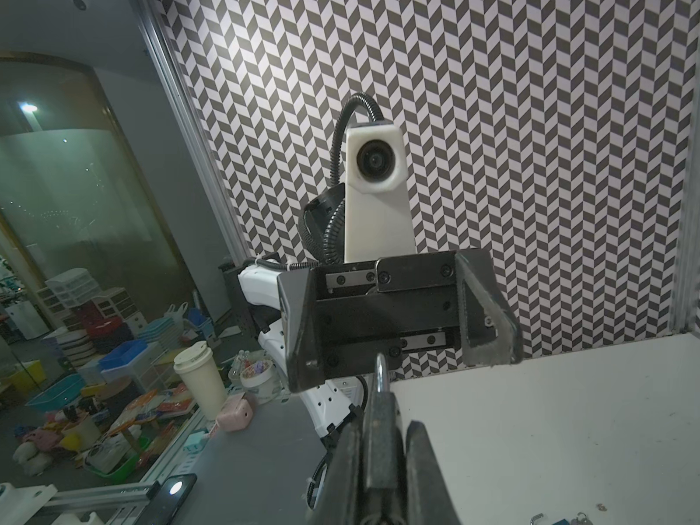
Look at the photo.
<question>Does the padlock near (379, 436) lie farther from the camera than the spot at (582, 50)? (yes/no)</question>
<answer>No</answer>
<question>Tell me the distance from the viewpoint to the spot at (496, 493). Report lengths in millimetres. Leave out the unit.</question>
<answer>432</answer>
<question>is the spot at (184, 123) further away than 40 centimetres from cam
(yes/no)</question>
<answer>Yes</answer>
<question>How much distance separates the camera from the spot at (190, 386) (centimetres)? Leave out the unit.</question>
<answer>76.8</answer>
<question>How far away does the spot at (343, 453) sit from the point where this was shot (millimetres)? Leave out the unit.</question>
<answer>75</answer>
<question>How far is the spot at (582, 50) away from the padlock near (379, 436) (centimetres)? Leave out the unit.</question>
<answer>74.7</answer>
